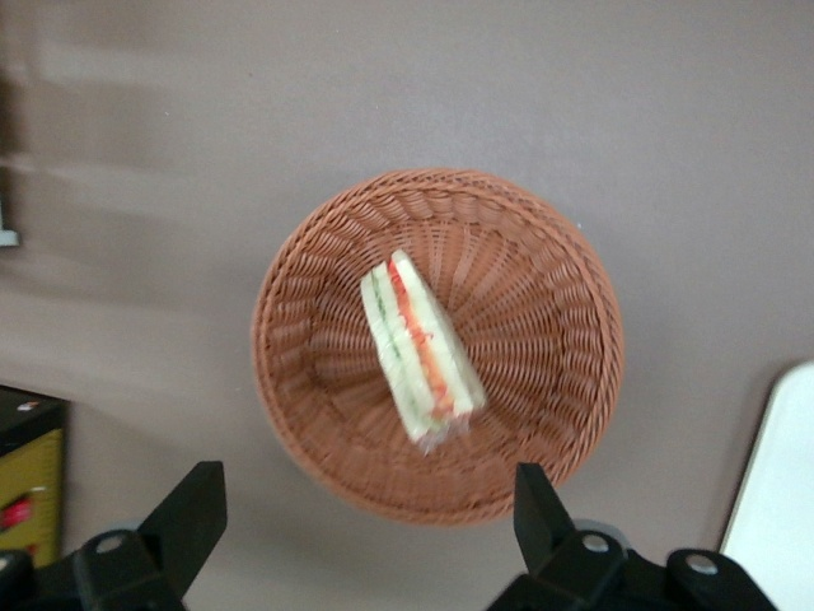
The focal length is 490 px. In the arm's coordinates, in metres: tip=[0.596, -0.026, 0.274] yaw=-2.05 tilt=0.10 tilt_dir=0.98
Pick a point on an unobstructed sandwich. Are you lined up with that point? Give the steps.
Unobstructed sandwich: at (420, 350)
Going straight down, the gripper lands at: (418, 346)
Gap right in the picture: about 0.001 m
Gap up in the picture: about -0.003 m
Picture right, in the arm's axes = (cos(yaw), sin(yaw)) = (cos(-2.05), sin(-2.05)) = (-0.461, -0.887)
Picture up, in the arm's axes = (-sin(yaw), cos(yaw)) = (0.887, -0.461)
Move = gap right * picture right + gap up * picture up = 0.001 * (-0.461, -0.887) + (-0.003) * (0.887, -0.461) = (-0.003, 0.000) m
Goal = tip + move = (0.596, -0.026) + (-0.003, 0.000) = (0.593, -0.026) m
Length of the move = sqrt((-0.003)^2 + 0.000^2) = 0.003 m
Lined up (within 0.02 m)? 0.003 < 0.02, so yes
